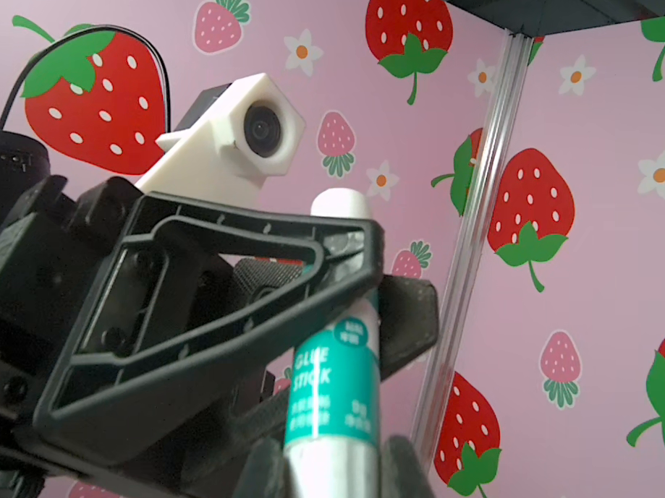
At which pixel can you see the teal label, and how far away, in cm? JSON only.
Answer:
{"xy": [319, 375], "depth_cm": 10.1}

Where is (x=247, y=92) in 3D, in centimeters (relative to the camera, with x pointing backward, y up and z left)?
(-18.7, 5.9, 3.4)

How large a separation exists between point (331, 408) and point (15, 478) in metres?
0.109

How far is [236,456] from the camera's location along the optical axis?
130 mm

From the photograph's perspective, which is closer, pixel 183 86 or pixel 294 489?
pixel 294 489

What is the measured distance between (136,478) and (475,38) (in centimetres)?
82.2

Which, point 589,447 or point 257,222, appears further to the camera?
point 589,447

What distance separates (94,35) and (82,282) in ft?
1.777

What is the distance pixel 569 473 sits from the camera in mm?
671

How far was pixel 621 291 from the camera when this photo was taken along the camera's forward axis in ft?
2.076

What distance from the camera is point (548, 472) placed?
69.7cm

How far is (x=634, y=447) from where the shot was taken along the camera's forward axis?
0.600m

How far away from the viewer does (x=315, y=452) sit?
0.091 metres

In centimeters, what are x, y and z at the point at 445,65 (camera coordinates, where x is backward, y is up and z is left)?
(-77.7, 28.6, -18.6)

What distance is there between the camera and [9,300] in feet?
0.402

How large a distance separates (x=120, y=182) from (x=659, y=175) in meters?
0.665

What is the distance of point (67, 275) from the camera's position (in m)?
0.136

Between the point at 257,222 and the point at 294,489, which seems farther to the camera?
the point at 257,222
